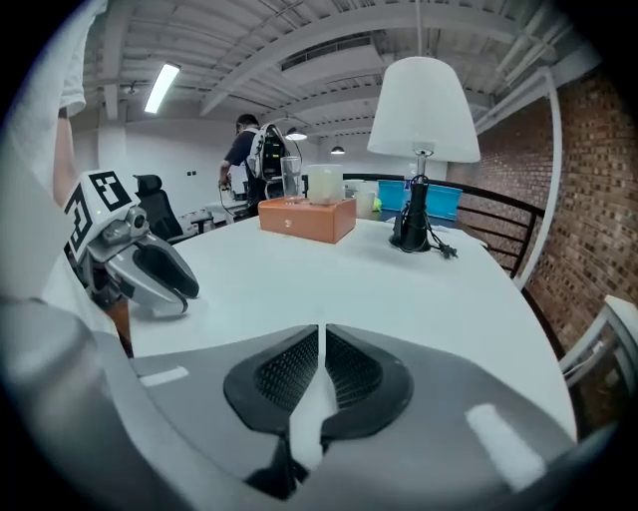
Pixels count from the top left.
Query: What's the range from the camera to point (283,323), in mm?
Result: About 145 millimetres.
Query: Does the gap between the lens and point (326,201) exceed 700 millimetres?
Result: No.
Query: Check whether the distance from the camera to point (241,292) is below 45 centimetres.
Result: Yes.
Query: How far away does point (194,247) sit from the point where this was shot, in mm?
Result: About 331 millimetres.
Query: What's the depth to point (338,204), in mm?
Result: About 308 millimetres.
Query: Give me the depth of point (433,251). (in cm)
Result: About 28.2 centimetres.
